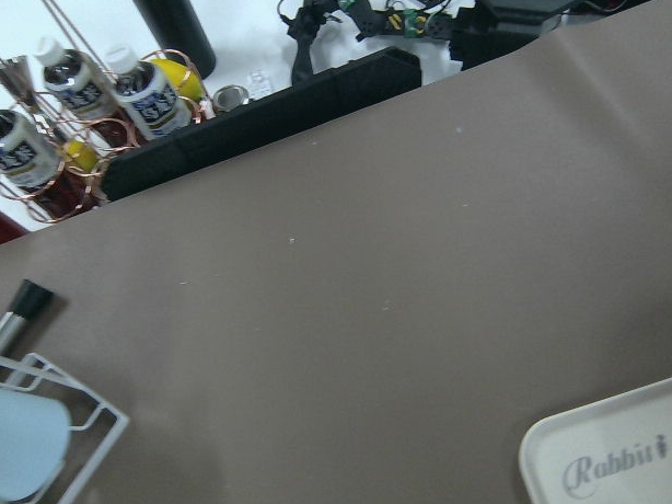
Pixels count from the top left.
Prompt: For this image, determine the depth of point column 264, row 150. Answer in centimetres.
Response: Roughly 58.6 cm.

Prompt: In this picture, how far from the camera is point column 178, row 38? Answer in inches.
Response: 29.5 in or so.

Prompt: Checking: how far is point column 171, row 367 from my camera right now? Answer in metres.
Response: Somewhere near 0.488 m.

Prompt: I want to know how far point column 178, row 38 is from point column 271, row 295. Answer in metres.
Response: approx 0.462 m

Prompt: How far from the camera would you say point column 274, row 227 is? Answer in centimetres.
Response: Its depth is about 53.9 cm.

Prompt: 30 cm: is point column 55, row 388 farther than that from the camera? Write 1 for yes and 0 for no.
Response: 1

